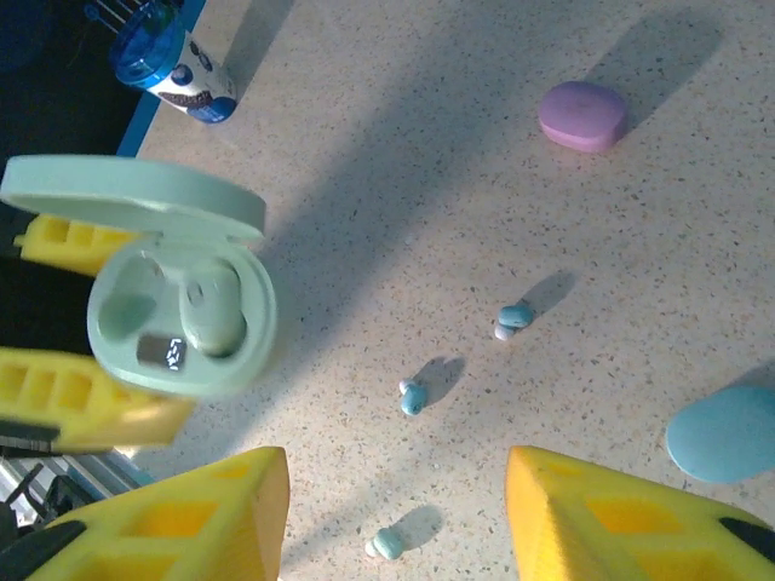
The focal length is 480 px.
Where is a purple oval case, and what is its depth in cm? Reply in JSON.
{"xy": [583, 115], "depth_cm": 31.9}
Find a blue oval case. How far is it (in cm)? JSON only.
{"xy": [724, 433], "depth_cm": 23.5}
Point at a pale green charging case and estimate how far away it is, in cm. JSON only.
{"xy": [182, 317], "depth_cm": 11.2}
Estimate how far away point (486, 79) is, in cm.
39.7
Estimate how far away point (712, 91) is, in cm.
30.8
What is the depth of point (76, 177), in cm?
9.2
